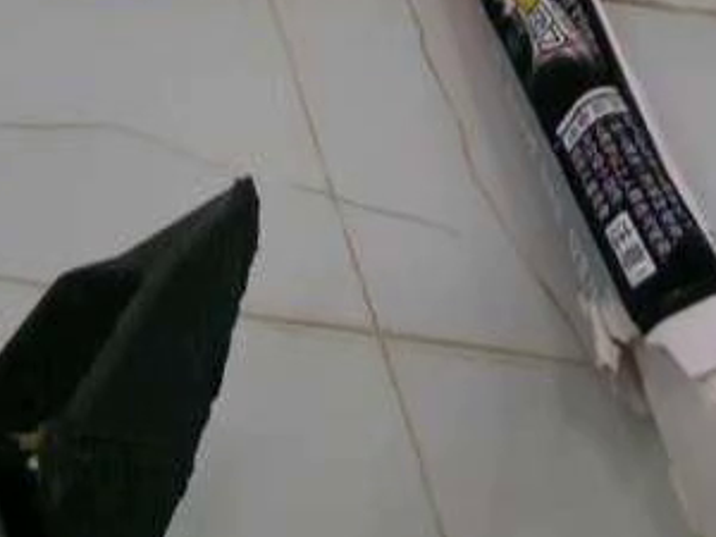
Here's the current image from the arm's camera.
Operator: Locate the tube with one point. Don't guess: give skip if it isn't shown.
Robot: x=600, y=156
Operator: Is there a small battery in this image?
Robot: No
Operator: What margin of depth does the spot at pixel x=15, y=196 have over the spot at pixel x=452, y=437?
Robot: The spot at pixel x=15, y=196 is farther by 5.3 centimetres.
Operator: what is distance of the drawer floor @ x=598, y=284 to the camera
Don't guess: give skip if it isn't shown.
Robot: skip
